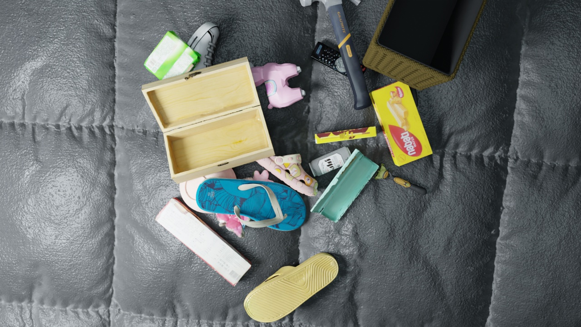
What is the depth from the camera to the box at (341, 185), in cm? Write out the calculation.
Edges: (367, 157), (323, 215)
Physical size across the view ≈ 18.1 cm
Size in the image = √((367 - 323)² + (215 - 157)²) = 73 px
Focal length ≈ 420 px
Depth = focal length · physical size / size in the image = 420 · 18.1 / 73 = 104.1 cm
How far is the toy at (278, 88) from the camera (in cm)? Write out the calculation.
Edges: (251, 69), (301, 69)
Physical size across the view ≈ 12.5 cm
Size in the image = 301 - 251 = 50 px
Depth = focal length · physical size / size in the image = 420 · 12.5 / 50 = 105.0 cm
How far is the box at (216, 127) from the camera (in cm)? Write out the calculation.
Edges: (159, 127), (259, 99)
Physical size across the view ≈ 24.5 cm
Size in the image = √((259 - 159)² + (127 - 99)²) = 104 px
Depth = focal length · physical size / size in the image = 420 · 24.5 / 104 = 98.9 cm
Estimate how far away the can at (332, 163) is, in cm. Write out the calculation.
Edges: (310, 170), (350, 153)
Physical size across the view ≈ 11.0 cm
Size in the image = √((350 - 310)² + (170 - 153)²) = 43 px
Depth = focal length · physical size / size in the image = 420 · 11.0 / 43 = 107.4 cm
